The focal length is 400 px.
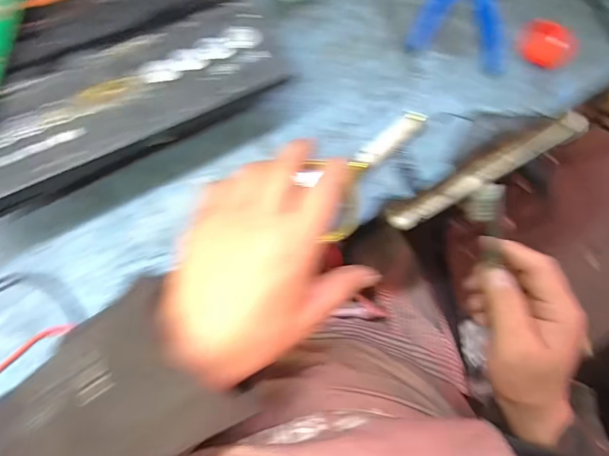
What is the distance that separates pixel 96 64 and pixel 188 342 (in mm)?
208

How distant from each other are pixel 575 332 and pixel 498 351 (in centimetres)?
5.7

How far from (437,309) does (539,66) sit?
32.9 cm

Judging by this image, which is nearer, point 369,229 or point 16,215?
point 16,215

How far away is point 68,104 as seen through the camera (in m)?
0.29

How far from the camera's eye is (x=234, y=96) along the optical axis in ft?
0.97

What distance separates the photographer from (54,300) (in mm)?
327

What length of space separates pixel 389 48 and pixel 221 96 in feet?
0.55

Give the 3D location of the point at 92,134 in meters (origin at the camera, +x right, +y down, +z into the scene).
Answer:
(-0.148, -0.066, 0.286)

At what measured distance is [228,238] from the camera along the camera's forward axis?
0.812ft

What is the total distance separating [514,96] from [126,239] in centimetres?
35.7

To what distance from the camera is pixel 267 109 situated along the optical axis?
354 millimetres

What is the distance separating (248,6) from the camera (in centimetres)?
30.7

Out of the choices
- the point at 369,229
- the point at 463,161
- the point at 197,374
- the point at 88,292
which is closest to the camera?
the point at 197,374

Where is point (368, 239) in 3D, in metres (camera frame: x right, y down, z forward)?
(0.099, 0.018, 0.626)

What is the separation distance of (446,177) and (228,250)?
209mm

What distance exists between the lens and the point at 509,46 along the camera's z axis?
0.36m

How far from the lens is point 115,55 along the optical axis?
0.29 metres

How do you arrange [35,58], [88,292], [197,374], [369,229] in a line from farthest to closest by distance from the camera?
[369,229] → [88,292] → [35,58] → [197,374]

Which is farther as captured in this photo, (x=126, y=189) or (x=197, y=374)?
(x=126, y=189)

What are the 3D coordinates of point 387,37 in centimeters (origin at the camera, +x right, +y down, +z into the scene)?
(7.6, -17.4, 36.6)

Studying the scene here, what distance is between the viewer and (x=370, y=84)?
36.1cm
